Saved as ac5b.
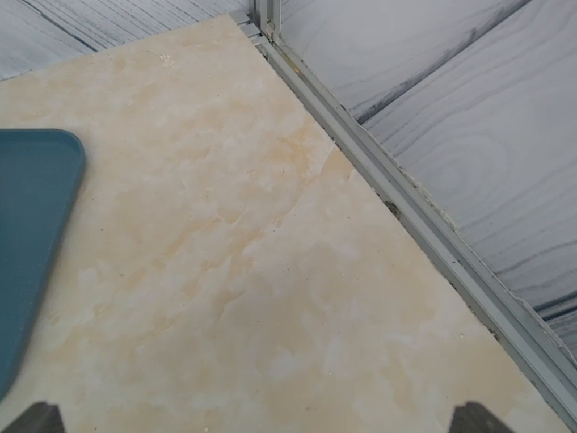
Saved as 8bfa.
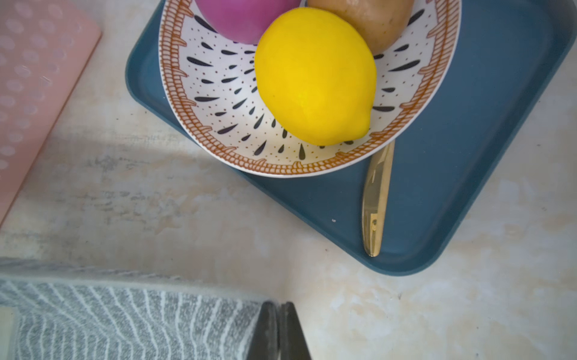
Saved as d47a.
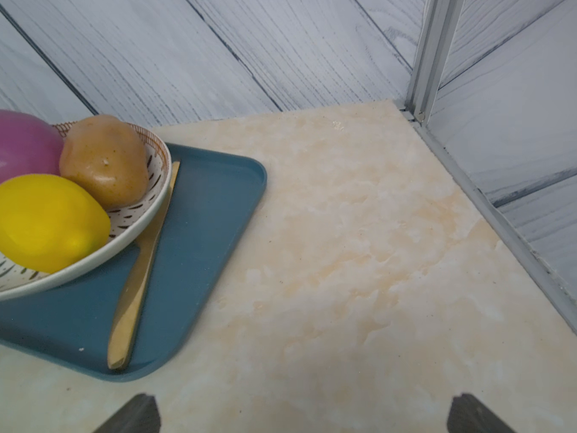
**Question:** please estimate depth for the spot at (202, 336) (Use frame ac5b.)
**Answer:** Maybe 24.5 centimeters.

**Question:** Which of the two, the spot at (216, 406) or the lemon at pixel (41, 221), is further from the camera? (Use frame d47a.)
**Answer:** The lemon at pixel (41, 221) is the farther one.

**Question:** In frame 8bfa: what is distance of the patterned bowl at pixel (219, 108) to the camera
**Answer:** Looks like 16.5 centimeters.

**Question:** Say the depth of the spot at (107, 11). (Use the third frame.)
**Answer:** Around 35.0 centimeters.

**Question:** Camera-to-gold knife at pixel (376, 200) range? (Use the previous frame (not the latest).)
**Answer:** Maybe 15.2 centimeters.

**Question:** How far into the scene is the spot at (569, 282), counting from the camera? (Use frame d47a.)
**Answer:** Somewhere near 25.1 centimeters.

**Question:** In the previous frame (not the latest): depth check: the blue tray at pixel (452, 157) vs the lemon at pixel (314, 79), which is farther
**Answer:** The blue tray, I'd say.

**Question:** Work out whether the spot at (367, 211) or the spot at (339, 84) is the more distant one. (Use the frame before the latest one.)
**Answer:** The spot at (367, 211) is further.

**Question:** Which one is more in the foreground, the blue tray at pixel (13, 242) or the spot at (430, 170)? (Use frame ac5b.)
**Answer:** I'd say the blue tray at pixel (13, 242).

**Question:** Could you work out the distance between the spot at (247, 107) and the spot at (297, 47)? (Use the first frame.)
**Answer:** Somewhere around 15.5 centimeters.

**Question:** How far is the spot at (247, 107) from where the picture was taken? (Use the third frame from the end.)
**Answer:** Maybe 35.6 centimeters.

